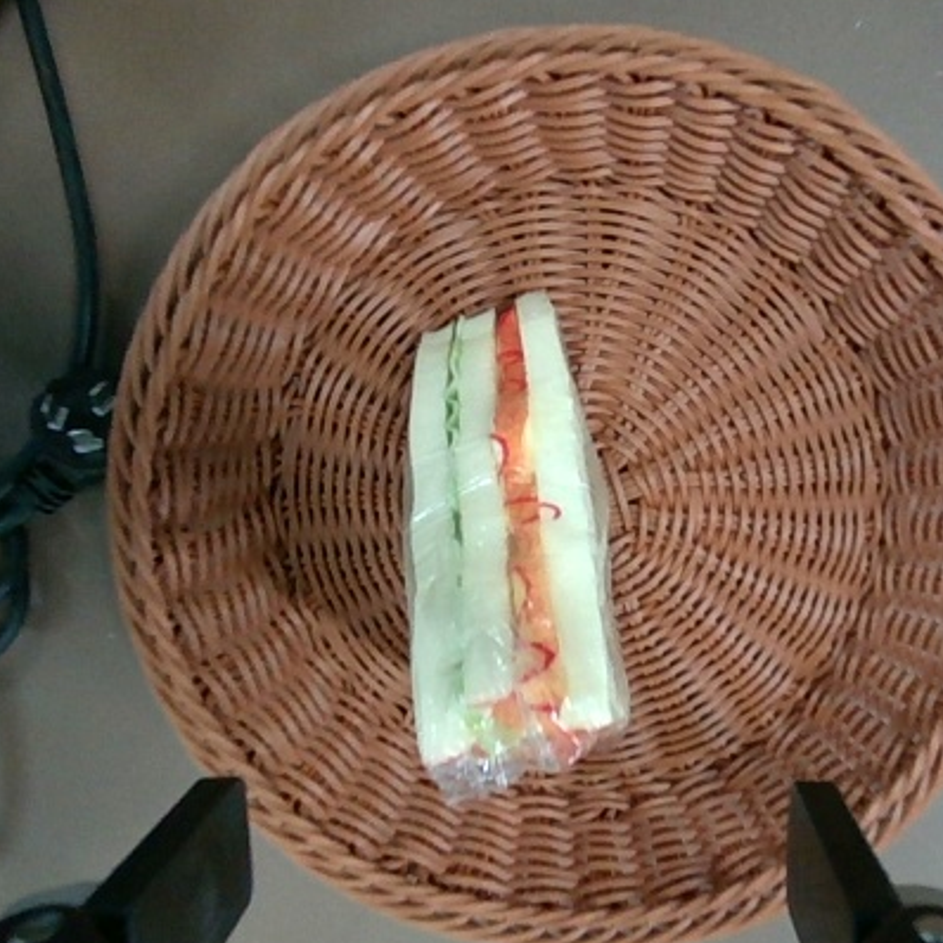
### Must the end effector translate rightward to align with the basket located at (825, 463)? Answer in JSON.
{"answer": true}

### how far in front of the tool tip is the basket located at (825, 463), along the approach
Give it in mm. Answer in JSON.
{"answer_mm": 163}

